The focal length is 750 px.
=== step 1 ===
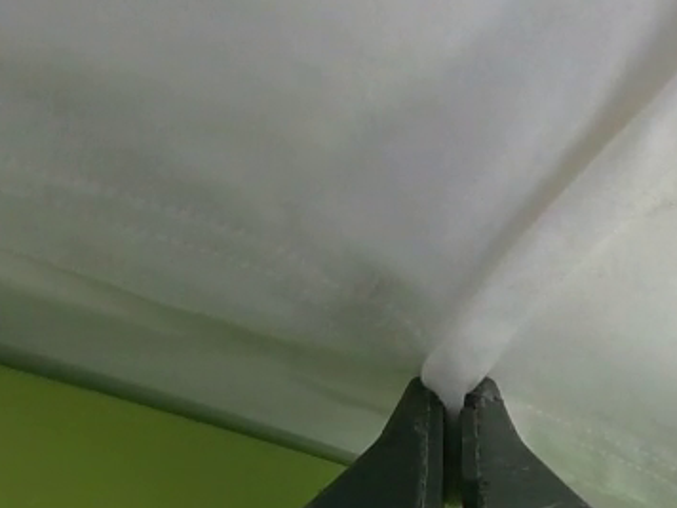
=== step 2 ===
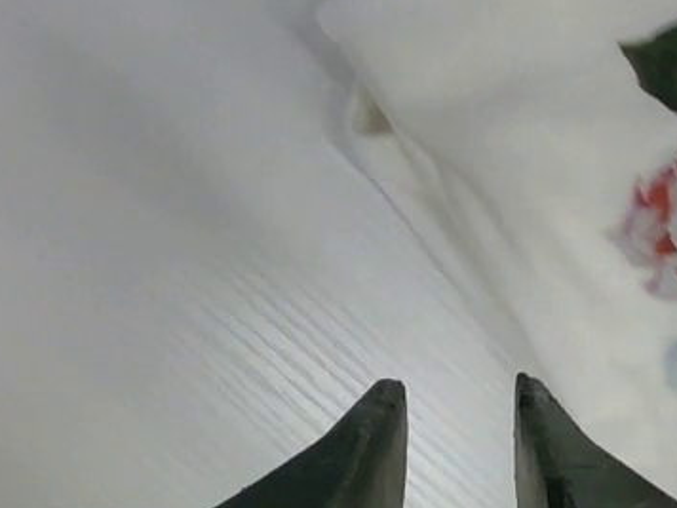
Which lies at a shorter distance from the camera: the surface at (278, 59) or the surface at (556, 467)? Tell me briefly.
It's the surface at (556, 467).
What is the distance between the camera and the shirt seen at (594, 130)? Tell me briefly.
Close to 19.4 cm.
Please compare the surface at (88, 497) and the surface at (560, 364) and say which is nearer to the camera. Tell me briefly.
The nearer one is the surface at (560, 364).
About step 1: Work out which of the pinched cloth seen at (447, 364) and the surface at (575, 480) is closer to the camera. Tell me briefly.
The pinched cloth seen at (447, 364) sits closer.
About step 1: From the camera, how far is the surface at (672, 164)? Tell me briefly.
11.2 cm from the camera.
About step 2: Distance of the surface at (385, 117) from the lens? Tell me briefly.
Somewhere near 20.5 cm.
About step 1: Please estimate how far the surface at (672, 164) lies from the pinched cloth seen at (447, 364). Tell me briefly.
approx 5.9 cm
